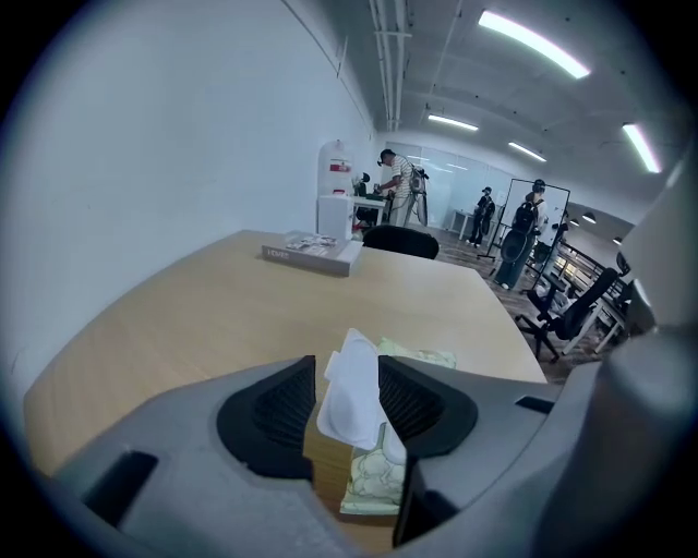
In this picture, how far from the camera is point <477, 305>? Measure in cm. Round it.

~36 cm

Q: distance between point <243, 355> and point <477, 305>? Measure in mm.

~513 mm

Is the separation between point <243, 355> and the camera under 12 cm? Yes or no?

no

